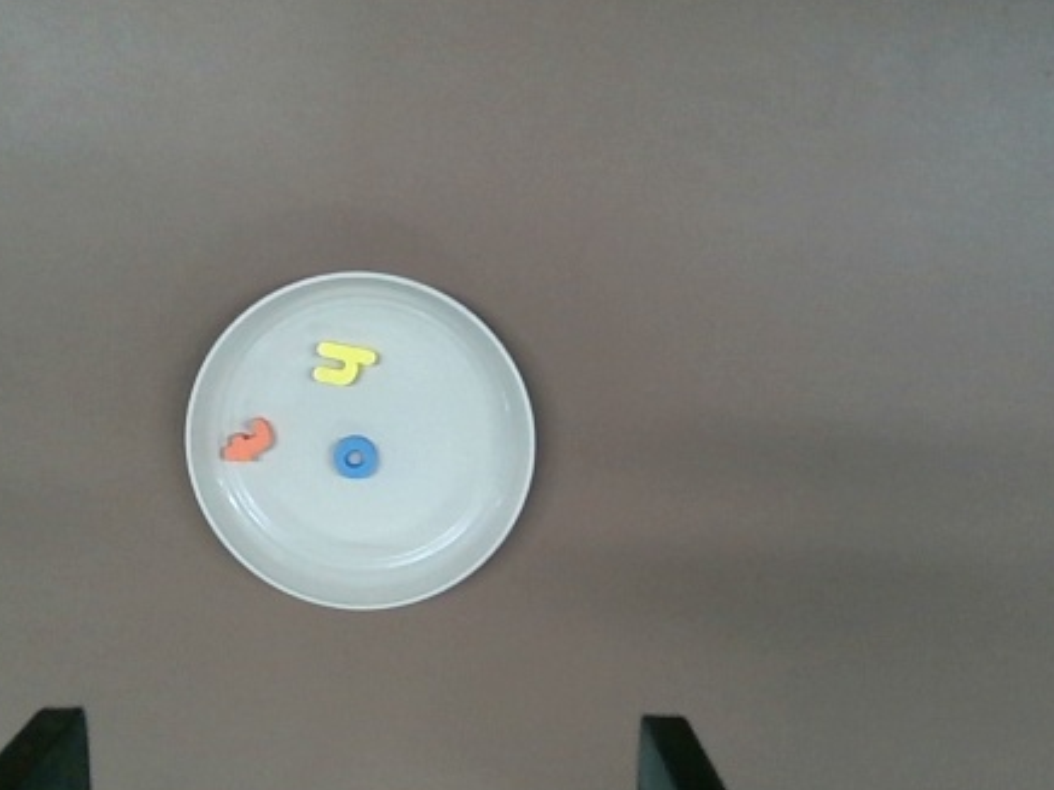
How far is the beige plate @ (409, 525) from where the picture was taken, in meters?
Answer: 0.563
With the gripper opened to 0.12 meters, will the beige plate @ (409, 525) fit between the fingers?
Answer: No.
